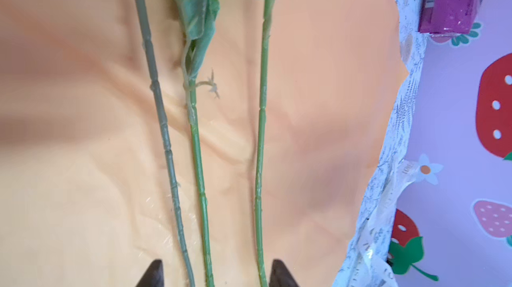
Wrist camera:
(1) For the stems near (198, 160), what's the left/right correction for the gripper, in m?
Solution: Left 0.011 meters
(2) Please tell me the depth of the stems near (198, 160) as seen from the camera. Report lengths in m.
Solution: 0.169 meters
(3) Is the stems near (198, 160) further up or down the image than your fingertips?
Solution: Up
